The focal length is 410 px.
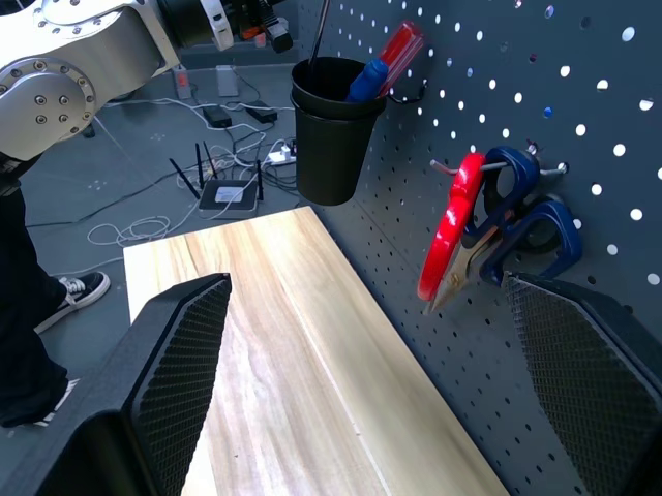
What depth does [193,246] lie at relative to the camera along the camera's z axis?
603 mm

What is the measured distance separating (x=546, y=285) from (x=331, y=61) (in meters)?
0.312

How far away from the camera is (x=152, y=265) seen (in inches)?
22.47

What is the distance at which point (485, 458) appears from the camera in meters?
0.369

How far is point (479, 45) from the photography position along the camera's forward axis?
263mm

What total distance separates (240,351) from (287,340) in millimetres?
54

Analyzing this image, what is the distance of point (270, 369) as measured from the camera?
0.445 m

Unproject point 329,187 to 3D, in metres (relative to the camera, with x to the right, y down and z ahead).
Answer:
(0.003, -0.056, 0.380)

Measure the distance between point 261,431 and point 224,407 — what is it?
0.046 metres

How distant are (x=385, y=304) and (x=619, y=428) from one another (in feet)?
1.461

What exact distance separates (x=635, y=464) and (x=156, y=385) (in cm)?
7.6

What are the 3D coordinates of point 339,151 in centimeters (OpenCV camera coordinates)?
(1.1, -8.1, 34.4)

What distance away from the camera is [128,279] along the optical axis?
0.547 metres

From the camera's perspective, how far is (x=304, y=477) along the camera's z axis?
0.361m

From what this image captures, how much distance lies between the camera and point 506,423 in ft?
1.084

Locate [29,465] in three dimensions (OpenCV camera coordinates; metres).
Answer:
(-0.037, 0.027, 0.051)

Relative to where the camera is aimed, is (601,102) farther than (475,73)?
No

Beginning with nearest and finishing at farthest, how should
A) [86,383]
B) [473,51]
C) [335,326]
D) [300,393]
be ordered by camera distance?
[86,383] < [473,51] < [300,393] < [335,326]

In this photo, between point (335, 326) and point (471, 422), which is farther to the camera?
point (335, 326)

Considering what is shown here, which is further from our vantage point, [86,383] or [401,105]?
[401,105]

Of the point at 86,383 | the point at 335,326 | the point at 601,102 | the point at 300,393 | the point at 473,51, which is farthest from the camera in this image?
the point at 335,326

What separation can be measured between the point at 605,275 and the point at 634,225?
1.28 inches

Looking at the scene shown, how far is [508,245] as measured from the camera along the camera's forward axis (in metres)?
0.240
